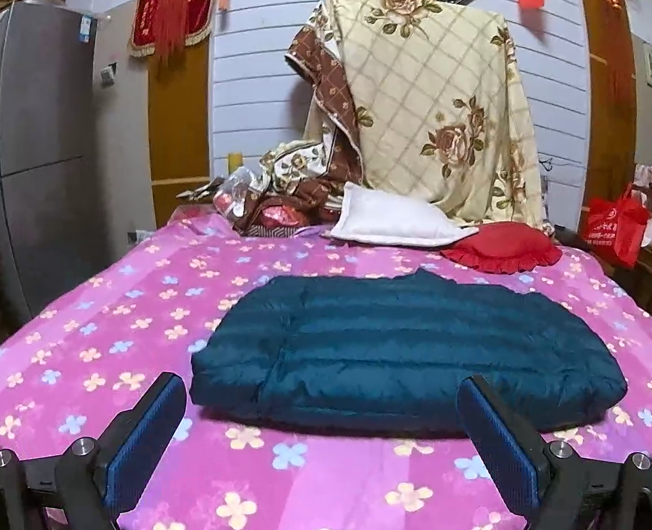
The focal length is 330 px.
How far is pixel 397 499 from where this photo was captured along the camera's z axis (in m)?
0.254

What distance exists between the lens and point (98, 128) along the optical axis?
1.419 metres

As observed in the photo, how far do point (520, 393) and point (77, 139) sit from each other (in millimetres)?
1657

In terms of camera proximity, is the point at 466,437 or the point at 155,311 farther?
the point at 155,311

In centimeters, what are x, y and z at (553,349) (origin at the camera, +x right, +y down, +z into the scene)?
(29.7, 10.4, 34.9)

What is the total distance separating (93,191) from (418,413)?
158.4 cm

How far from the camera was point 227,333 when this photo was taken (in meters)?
0.371

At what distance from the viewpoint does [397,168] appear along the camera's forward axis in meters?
1.237

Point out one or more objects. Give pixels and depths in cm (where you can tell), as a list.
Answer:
- fridge (38,150)
- bed (303,482): 27.6 cm

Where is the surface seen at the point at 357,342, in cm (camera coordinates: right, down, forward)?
(3.5, 8.5, 35.9)

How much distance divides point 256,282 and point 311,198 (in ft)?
1.737

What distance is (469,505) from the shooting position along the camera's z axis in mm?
239

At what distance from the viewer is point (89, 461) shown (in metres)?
0.056

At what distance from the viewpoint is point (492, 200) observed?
1.159m

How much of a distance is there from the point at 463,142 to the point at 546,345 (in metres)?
0.965

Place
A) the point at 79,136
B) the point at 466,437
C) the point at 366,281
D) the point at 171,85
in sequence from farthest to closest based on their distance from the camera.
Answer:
the point at 171,85 → the point at 79,136 → the point at 366,281 → the point at 466,437

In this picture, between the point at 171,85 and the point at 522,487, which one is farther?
the point at 171,85

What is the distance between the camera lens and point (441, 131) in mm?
1132
